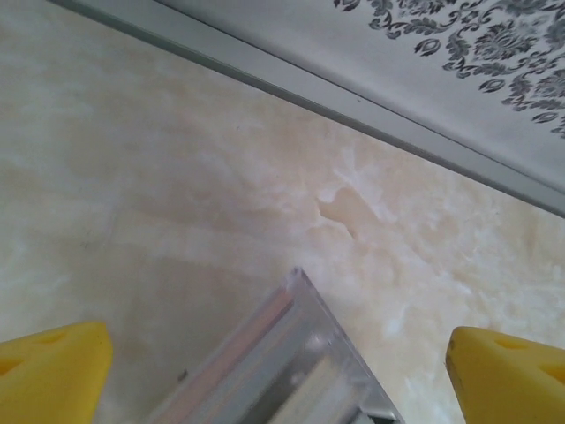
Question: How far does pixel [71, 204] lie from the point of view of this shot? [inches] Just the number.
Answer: 6.1

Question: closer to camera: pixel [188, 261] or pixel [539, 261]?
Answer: pixel [188, 261]

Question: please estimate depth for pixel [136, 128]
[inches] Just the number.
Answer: 6.7

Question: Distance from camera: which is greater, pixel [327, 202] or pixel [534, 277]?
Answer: pixel [534, 277]

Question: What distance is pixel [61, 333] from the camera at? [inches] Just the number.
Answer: 3.2

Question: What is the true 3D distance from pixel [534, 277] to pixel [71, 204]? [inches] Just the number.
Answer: 13.4

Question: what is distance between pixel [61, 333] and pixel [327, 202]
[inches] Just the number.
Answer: 6.2

